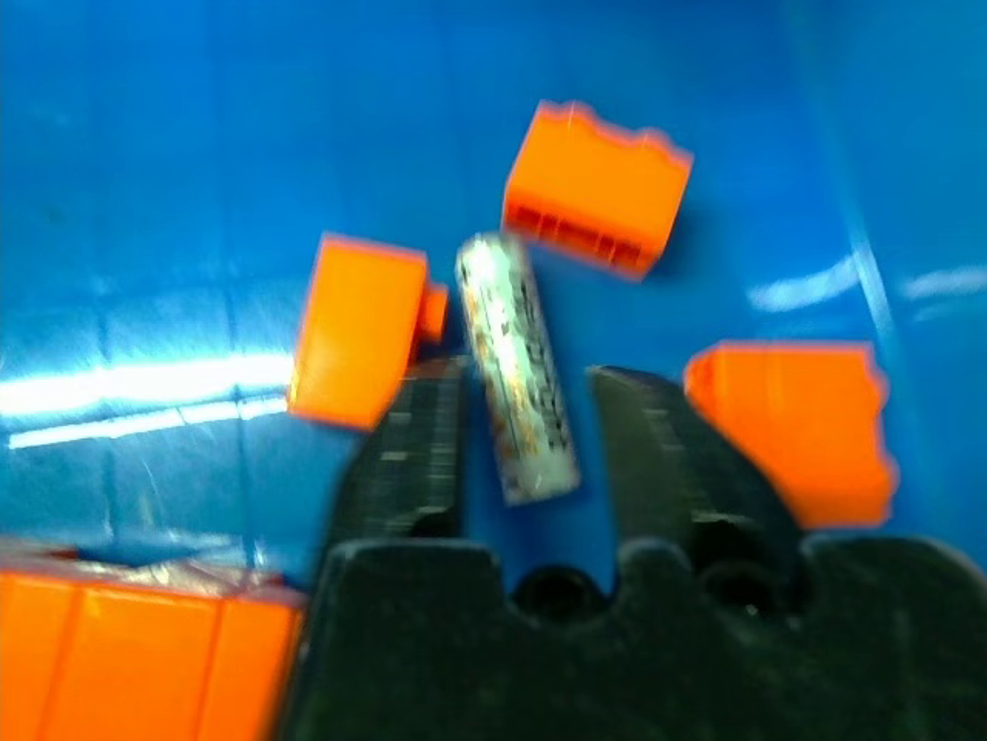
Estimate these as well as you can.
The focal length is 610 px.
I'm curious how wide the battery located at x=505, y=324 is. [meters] ~0.013 m.
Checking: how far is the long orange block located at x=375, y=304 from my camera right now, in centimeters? ~9.9 cm.
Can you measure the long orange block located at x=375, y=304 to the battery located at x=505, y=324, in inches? ~0.9 in.
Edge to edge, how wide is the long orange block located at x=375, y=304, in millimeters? ~19 mm.
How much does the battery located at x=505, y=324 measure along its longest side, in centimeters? ~4.7 cm.
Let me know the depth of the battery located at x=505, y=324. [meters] ~0.105 m.
